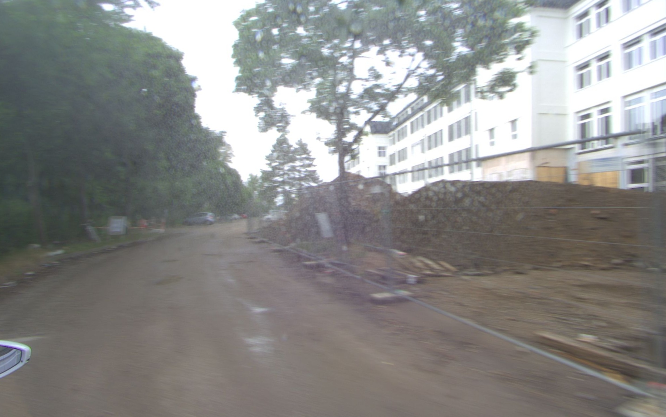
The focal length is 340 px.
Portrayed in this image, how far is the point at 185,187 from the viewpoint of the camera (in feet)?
120

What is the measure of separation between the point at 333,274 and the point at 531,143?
26.5 m

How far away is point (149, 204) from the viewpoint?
33.0m

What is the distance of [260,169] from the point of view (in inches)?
2891

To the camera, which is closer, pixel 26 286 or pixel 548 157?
pixel 26 286

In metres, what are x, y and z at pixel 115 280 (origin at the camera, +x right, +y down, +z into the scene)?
(-4.71, 1.50, 7.37)

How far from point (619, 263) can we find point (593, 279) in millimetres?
1564

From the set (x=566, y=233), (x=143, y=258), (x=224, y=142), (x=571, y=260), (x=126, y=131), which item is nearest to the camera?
(x=571, y=260)

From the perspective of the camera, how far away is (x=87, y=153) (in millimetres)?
13937

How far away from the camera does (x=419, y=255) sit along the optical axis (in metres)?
9.95

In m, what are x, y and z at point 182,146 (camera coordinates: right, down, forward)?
(-8.60, -3.41, 19.67)

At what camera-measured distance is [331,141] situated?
14.9 m

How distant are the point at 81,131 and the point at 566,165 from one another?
1331 inches

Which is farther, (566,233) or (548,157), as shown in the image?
(548,157)

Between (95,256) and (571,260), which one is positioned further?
(95,256)

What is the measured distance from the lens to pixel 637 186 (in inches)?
926

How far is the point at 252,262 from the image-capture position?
9.51 metres

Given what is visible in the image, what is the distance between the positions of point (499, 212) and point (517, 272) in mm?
3113

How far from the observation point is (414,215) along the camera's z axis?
12.4m

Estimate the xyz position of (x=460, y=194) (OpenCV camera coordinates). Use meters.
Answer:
(4.35, -0.45, 11.70)

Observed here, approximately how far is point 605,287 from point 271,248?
30.3 ft

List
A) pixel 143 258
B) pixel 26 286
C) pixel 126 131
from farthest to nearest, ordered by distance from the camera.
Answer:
1. pixel 126 131
2. pixel 143 258
3. pixel 26 286

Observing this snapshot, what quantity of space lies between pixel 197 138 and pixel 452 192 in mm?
14589
